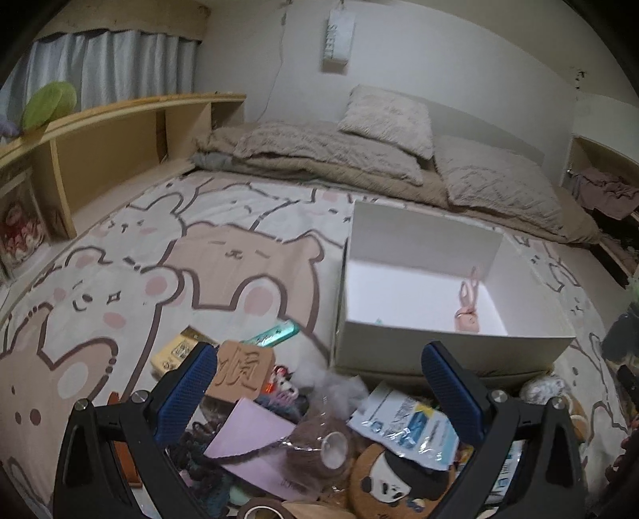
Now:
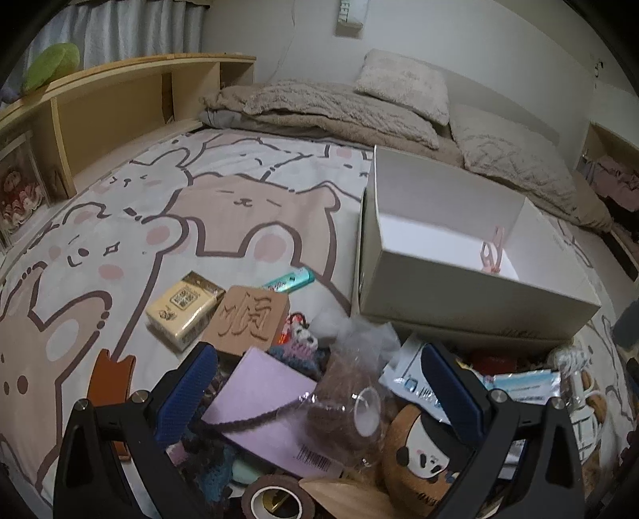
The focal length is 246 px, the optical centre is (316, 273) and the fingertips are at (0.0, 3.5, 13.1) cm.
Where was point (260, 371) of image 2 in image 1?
[250, 416]
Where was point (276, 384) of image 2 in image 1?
[263, 426]
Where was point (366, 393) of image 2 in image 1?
[330, 437]
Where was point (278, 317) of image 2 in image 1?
[265, 370]
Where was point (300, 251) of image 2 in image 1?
[286, 304]
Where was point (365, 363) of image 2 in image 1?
[335, 411]
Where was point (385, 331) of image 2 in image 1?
[354, 383]
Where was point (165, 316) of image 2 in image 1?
[168, 367]
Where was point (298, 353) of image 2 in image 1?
[281, 401]
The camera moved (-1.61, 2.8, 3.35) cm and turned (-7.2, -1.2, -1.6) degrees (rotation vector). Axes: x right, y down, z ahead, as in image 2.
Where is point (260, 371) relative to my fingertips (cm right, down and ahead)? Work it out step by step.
In image 1: (250, 416)
Lens distortion: too large to triangulate
Depth by eye ≈ 14.8 cm
Right of the camera ≈ -3.7 cm
Down from the camera ≈ 6.3 cm
Offset = (right, down, depth) − fingertips = (-3.7, 6.3, 14.8) − (0.0, 3.5, 13.1) = (-3.7, 2.8, 1.7) cm
Would closing now pinch that exact spot? no
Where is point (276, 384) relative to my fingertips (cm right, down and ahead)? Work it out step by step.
In image 1: (263, 426)
Lens distortion: too large to triangulate
Depth by eye ≈ 14.5 cm
Right of the camera ≈ -2.6 cm
Down from the camera ≈ 7.1 cm
Offset = (right, down, depth) − fingertips = (-2.6, 7.1, 14.5) − (0.0, 3.5, 13.1) = (-2.6, 3.6, 1.4) cm
Would closing now pinch that exact spot? no
